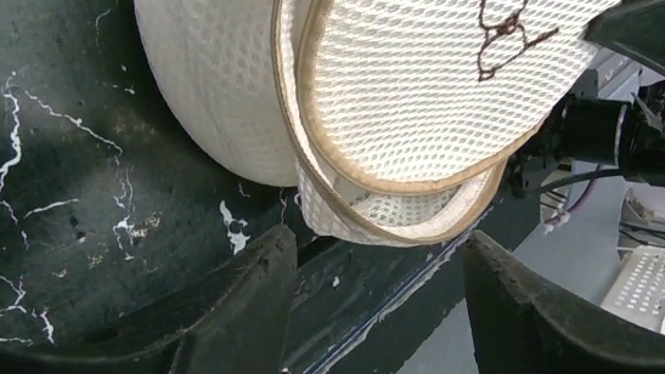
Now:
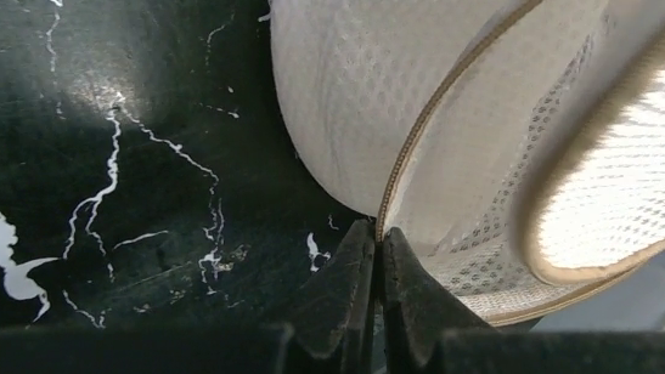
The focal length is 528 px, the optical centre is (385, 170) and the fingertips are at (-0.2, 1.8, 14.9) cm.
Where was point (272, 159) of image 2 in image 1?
[172, 132]
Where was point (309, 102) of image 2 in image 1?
[184, 84]
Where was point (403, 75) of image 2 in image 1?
[252, 41]
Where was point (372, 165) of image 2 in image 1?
[254, 129]
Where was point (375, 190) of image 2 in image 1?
[263, 155]
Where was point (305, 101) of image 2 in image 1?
[180, 84]
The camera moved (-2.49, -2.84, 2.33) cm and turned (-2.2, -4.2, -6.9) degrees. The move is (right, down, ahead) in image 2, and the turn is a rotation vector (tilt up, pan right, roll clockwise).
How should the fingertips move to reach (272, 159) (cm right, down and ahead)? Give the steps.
Match in image 1: (172, 132)
Lens distortion: small
With the camera's turn undone = (172, 132) rotated by (2.2, 4.2, 6.9) degrees = (222, 90)
Disparity in y = 90 - 159 = -69 px
Pixels from centre = 90 - 170 = -80 px
Depth = (focal length * move down - pixels from centre * move ahead) / disparity = (528 * (-2.84) - (-80) * 2.33) / (-69) = (-1499.52 - (-186.4)) / (-69) = -1313.12 / (-69) = 19.0 cm
Right of the camera = (x - centre x) * depth / focal length = (272 - 385) * 19.0 / 528 = -4.1 cm
Down from the camera = (y - centre y) * depth / focal length = (159 - 170) * 19.0 / 528 = -0.4 cm
Offset = (right, down, depth) - fingertips = (-4.1, -0.4, 19.0) - (-0.2, 1.8, 14.9) = (-3.9, -2.2, 4.1) cm
If I closed now, would that point be between the fingertips? no
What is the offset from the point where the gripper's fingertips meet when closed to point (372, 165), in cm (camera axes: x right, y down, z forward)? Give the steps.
Match in image 1: (254, 129)
Lens distortion: small
With the camera's turn undone = (254, 129) rotated by (2.2, 4.2, 6.9) degrees = (301, 96)
Disparity in x = 301 - 372 = -71 px
Pixels from centre = 301 - 385 = -84 px
Depth = (focal length * move right - pixels from centre * move ahead) / disparity = (528 * (-2.49) - (-84) * 2.33) / (-71) = (-1314.72 - (-195.72)) / (-71) = -1119 / (-71) = 15.8 cm
Right of the camera = (x - centre x) * depth / focal length = (372 - 385) * 15.8 / 528 = -0.4 cm
Down from the camera = (y - centre y) * depth / focal length = (165 - 170) * 15.8 / 528 = -0.1 cm
Offset = (right, down, depth) - fingertips = (-0.4, -0.1, 15.8) - (-0.2, 1.8, 14.9) = (-0.2, -1.9, 0.9) cm
If I closed now, would that point be between the fingertips? no
